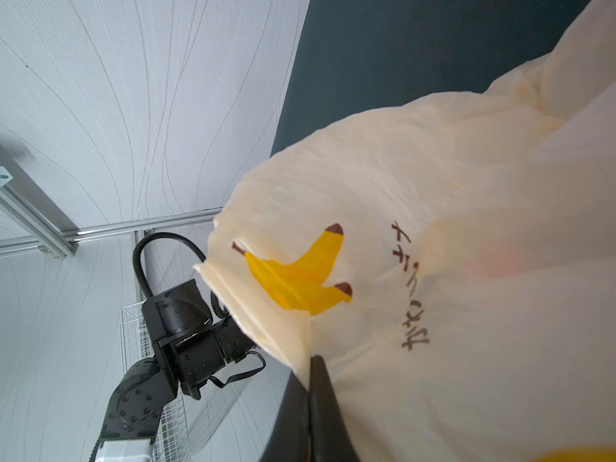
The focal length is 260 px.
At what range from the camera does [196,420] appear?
26.34 inches

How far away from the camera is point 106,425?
0.990 ft

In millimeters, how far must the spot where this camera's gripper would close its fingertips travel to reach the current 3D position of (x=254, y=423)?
768

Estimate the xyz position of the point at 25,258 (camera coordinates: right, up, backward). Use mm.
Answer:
(-788, -72, -707)

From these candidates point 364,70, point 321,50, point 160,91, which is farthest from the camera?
point 160,91

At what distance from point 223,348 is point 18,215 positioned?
0.62 m

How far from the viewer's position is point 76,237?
75.4cm

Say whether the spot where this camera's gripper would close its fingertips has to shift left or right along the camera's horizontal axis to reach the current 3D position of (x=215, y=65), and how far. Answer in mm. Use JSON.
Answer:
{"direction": "left", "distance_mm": 175}

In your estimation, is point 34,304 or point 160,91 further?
point 34,304

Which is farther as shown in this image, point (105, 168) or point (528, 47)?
point (105, 168)

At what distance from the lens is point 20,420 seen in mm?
580

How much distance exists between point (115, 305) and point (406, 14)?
2.926ft

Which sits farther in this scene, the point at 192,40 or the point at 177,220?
the point at 177,220

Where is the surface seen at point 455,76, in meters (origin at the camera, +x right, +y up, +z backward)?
(0.137, 0.136, -0.242)

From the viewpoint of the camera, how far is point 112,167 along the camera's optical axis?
608 millimetres

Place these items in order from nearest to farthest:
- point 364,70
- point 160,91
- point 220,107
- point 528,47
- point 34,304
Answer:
point 528,47 → point 364,70 → point 160,91 → point 220,107 → point 34,304

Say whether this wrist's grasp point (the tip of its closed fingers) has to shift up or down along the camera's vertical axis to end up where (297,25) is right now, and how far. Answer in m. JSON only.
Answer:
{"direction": "up", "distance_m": 0.413}

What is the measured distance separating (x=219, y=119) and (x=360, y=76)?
37.5cm

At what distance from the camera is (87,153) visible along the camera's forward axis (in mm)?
552

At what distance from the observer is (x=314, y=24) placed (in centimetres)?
42.8

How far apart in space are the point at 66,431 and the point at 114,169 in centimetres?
57.9

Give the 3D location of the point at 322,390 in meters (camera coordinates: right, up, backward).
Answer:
(0.004, -0.043, -0.076)

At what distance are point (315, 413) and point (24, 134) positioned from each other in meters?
0.70

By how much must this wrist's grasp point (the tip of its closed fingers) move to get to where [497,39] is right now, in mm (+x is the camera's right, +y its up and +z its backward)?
(155, 193, -112)

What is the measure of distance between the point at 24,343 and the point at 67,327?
87mm

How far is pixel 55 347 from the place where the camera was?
649mm

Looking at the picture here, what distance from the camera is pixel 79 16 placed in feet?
1.18
